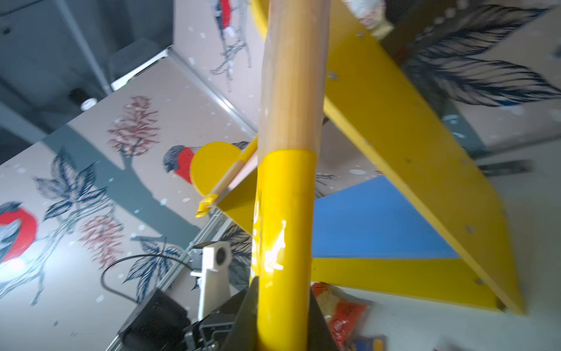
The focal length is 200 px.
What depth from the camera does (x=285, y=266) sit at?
0.064m

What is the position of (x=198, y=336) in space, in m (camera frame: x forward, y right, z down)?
(0.225, -0.093, 0.174)

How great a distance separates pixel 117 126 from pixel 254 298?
898 mm

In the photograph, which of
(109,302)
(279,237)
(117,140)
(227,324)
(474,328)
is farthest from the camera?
(117,140)

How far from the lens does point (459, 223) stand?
256 millimetres

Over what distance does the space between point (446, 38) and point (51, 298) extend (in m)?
1.164

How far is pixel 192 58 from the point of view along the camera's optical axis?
83.9 cm

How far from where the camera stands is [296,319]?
0.211ft

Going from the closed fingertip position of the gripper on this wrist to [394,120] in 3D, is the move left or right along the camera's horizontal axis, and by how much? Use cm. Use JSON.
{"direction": "right", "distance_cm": 15.0}

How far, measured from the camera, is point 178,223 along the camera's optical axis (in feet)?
2.436

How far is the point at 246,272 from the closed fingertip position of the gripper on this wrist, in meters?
0.789

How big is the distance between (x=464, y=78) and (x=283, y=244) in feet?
1.903

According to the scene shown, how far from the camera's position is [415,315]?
1.217ft

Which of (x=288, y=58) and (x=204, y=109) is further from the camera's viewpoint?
(x=204, y=109)

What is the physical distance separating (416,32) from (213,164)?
1.854 ft

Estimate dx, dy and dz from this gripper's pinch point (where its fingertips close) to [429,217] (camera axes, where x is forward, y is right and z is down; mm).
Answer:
(140, 180, -1)

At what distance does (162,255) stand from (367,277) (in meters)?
0.667

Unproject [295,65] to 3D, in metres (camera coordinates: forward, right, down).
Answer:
(0.067, 0.006, -0.034)

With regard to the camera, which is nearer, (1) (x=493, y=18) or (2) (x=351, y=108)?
(2) (x=351, y=108)

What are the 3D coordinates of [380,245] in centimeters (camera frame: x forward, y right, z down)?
(35.4, 18.2, 12.1)

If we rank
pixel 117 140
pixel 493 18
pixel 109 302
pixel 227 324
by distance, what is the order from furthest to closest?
pixel 117 140, pixel 109 302, pixel 493 18, pixel 227 324

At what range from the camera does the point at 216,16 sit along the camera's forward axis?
0.647 m

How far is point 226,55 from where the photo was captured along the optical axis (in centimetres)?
73.5

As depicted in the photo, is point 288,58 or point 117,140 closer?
point 288,58

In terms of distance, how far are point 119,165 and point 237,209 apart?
46.4cm

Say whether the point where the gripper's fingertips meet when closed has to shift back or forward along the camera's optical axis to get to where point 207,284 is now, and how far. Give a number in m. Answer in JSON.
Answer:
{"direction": "forward", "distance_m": 0.167}

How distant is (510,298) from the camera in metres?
0.264
